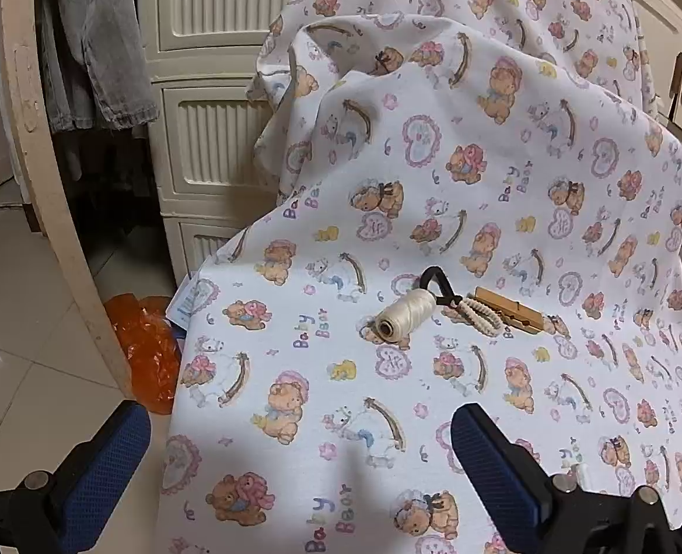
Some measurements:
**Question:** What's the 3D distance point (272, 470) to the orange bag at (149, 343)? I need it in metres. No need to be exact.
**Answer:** The distance is about 0.51 m.

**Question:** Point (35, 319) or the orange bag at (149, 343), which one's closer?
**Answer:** The orange bag at (149, 343) sits closer.

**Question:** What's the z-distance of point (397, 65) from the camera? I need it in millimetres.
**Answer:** Estimated at 221 mm.

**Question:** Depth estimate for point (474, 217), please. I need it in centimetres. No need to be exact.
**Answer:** Maybe 26 cm.

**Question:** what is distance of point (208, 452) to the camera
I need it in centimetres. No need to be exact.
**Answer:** Looks like 16 cm.

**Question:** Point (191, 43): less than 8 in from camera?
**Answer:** No

